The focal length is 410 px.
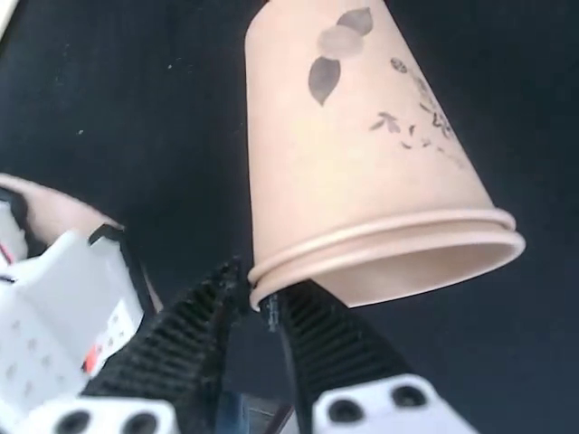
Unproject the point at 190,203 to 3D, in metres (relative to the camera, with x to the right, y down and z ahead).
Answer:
(-0.045, -0.003, 0.197)

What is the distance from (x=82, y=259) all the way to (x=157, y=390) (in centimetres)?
11.1

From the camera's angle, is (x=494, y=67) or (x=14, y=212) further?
(x=14, y=212)

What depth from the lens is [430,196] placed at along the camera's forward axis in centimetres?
9.8

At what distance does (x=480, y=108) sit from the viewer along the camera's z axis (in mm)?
172

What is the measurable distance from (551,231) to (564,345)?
0.078 meters

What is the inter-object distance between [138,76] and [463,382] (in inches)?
9.55

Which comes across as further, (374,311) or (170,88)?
(374,311)

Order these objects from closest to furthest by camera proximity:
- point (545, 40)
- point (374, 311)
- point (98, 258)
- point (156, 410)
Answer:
1. point (156, 410)
2. point (545, 40)
3. point (98, 258)
4. point (374, 311)

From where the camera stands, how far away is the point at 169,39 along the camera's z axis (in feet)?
0.539

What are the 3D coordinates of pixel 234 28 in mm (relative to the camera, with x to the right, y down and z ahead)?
(-19, -72, 162)

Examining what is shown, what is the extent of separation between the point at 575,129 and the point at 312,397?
167 mm

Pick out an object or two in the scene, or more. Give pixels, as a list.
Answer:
- leaf-printed paper cup (352, 172)

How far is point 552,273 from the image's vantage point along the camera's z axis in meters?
0.208

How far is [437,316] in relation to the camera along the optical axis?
22.4cm

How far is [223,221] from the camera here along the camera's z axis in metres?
0.201

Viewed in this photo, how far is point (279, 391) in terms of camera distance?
255 millimetres

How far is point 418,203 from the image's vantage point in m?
0.096
